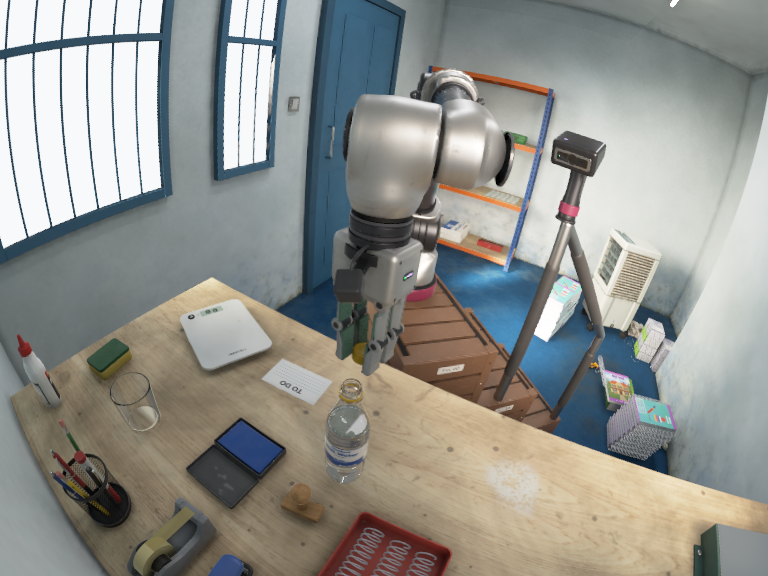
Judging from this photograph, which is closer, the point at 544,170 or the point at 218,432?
the point at 218,432

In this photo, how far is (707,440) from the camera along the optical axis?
118.6 centimetres

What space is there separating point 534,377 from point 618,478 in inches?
62.26

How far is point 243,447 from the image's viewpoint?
21.36 inches

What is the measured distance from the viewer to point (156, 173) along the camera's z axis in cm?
121.8

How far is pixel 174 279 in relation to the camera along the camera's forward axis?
150.1 centimetres

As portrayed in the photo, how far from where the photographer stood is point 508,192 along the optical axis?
3.344 metres

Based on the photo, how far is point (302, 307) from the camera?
7.863 ft

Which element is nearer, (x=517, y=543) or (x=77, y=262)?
(x=517, y=543)

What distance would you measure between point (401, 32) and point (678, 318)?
3.569m

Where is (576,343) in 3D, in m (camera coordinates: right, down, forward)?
(1.424, 0.410, 2.410)

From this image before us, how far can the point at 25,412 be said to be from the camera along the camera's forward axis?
1.514ft

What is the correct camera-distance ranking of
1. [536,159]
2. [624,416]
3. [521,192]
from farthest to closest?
[521,192] → [536,159] → [624,416]

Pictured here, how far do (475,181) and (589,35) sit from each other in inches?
134.38

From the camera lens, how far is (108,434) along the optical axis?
500 mm

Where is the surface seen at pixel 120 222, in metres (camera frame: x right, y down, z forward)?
(-1.032, -0.257, 1.149)

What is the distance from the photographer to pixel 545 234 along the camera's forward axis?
3329 mm

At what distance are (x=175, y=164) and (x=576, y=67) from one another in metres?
3.212

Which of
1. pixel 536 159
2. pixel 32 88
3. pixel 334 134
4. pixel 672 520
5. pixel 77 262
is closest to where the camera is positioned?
pixel 672 520

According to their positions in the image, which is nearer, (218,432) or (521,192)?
(218,432)

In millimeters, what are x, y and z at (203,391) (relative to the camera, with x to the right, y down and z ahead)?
(-360, 207, 644)

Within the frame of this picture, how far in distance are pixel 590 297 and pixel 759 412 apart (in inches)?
44.02

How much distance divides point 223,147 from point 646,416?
2.438 metres
